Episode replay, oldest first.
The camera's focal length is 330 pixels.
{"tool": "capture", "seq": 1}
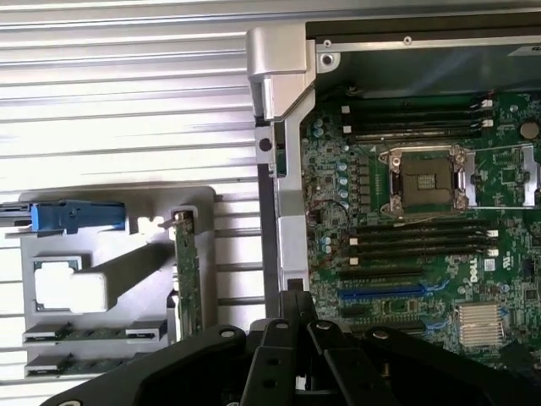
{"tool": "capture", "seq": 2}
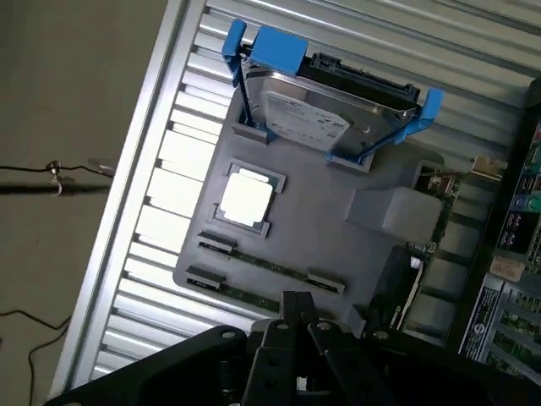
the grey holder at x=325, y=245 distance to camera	32.7 cm
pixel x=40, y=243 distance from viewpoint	118.3 cm
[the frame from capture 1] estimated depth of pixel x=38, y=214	20.9 cm
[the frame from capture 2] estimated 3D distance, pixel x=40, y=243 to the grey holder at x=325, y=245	122.9 cm
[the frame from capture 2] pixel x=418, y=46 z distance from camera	32.8 cm
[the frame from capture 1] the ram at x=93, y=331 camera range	36.6 cm
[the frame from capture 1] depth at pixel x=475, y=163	35.7 cm
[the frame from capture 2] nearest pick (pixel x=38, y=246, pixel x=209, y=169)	pixel x=209, y=169
